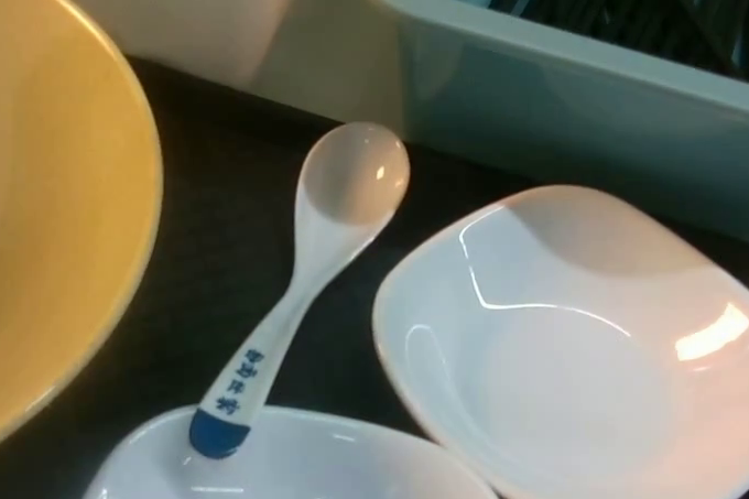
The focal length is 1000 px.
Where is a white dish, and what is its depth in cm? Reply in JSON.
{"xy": [595, 367], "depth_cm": 35.5}
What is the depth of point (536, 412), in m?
0.342
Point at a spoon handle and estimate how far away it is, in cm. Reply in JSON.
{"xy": [238, 392], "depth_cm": 29.9}
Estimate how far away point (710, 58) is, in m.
0.455
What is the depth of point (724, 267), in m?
0.379
